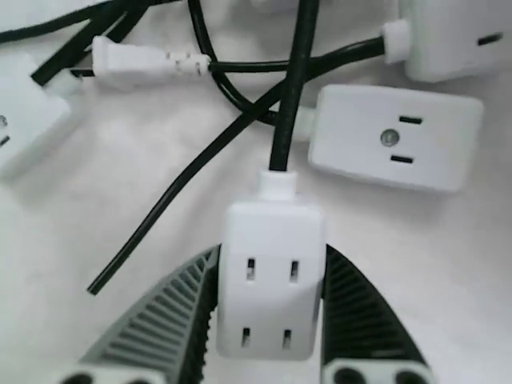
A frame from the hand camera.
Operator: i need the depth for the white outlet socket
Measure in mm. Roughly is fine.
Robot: 104
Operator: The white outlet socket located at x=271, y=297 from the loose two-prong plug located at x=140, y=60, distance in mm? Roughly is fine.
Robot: 93
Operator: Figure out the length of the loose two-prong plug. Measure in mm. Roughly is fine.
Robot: 38
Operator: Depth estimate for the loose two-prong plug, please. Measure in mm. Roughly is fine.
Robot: 129
